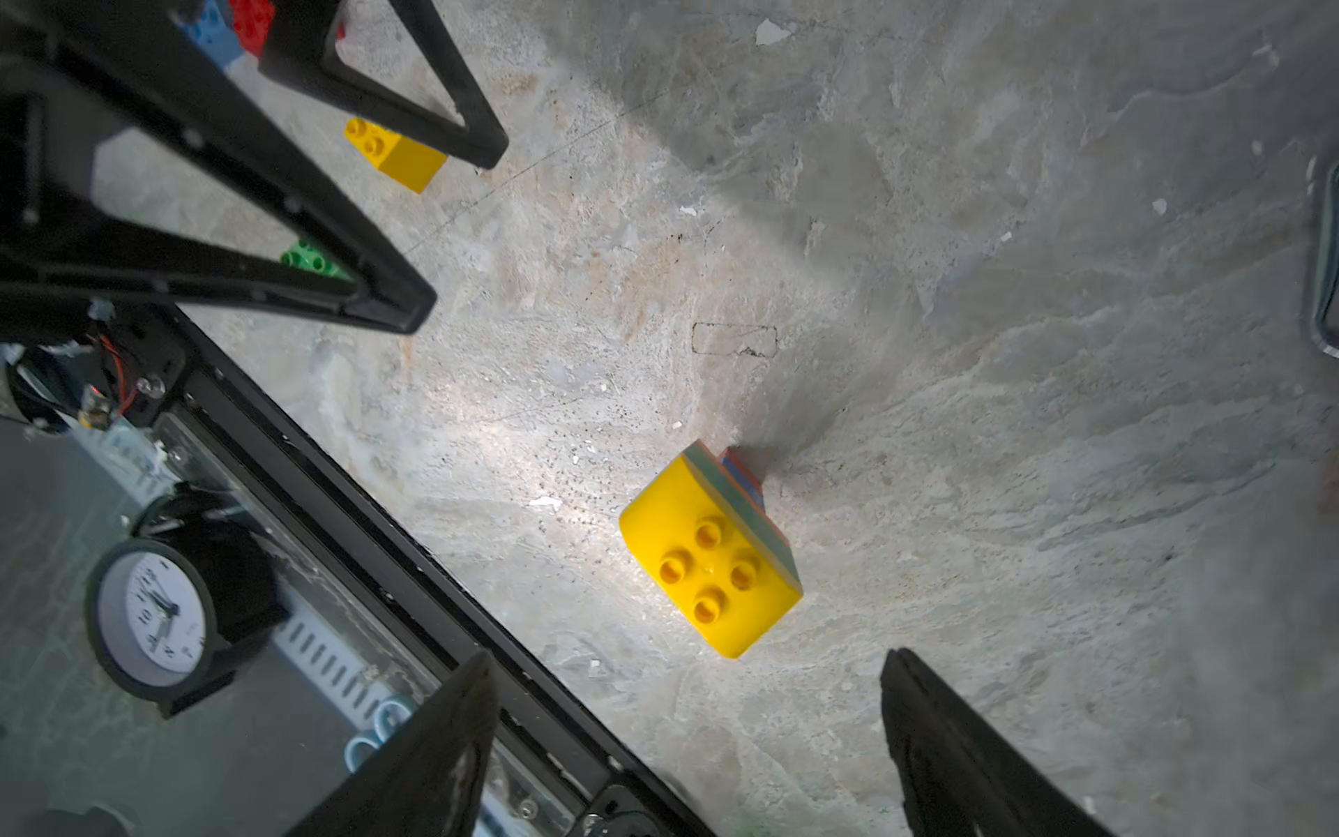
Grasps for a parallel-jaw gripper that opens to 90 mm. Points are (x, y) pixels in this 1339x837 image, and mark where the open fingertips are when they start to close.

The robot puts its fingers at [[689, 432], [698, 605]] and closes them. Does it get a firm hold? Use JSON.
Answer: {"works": false, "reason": "finger_hits_object"}

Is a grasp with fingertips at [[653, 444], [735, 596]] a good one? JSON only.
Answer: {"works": false, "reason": "finger_hits_object"}

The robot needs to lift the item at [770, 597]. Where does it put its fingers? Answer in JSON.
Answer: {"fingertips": [[656, 590], [767, 485]]}

